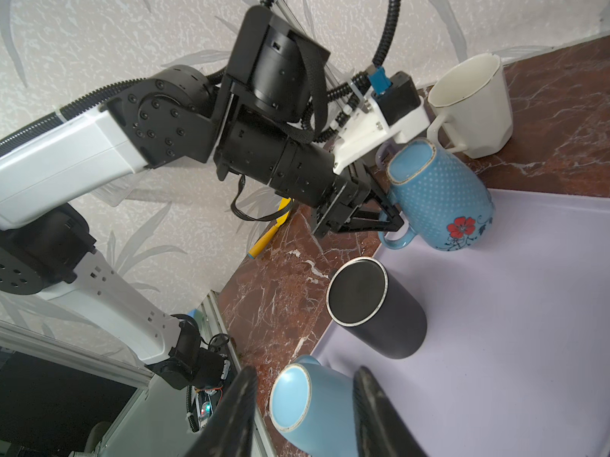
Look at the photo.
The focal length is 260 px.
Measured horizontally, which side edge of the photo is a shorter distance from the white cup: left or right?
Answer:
right
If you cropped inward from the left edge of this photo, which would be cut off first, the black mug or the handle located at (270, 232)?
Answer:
the handle
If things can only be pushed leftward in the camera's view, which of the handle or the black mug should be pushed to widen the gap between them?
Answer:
the handle
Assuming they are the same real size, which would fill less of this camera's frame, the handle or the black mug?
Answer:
the handle
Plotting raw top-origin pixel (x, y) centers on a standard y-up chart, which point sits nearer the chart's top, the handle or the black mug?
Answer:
the black mug
